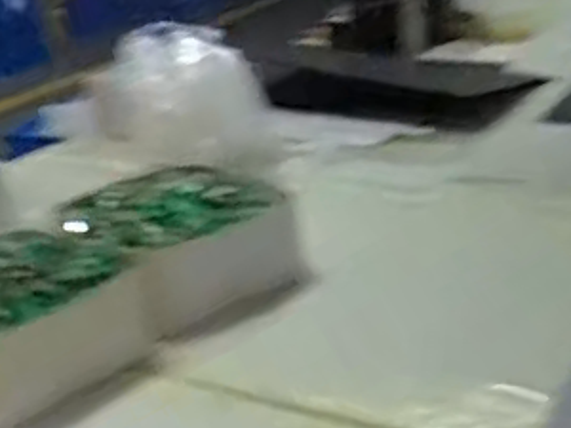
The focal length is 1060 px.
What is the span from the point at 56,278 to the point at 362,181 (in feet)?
1.58

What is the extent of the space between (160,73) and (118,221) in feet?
1.24

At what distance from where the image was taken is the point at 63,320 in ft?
3.05

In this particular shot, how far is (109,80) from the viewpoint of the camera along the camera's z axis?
4.971 ft

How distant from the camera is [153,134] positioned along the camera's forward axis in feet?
4.83

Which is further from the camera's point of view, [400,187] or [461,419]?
[400,187]

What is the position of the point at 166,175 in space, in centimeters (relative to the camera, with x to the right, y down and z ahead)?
(-13.5, -4.3, 119.7)

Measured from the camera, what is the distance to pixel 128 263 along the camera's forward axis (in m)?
0.99

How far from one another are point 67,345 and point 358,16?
1.47 m

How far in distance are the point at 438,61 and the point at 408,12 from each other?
112mm

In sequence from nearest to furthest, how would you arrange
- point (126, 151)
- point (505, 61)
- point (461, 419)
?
point (461, 419) → point (126, 151) → point (505, 61)

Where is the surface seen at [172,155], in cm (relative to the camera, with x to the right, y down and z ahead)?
(-15.7, -8.2, 146.2)

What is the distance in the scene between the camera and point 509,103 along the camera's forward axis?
6.352ft

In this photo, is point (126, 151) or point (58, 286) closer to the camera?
point (58, 286)

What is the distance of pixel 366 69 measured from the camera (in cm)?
235.5

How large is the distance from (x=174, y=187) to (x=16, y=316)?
27.0 centimetres

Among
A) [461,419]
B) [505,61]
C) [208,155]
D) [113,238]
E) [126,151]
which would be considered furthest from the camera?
[505,61]

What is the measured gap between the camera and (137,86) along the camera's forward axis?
4.771 ft

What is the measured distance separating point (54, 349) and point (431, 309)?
41.1 centimetres

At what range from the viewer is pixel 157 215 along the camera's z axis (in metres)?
1.08

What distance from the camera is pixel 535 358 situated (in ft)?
3.60

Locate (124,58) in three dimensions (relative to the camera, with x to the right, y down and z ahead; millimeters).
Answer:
(-227, -220, 1484)

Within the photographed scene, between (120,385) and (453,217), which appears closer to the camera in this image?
(120,385)
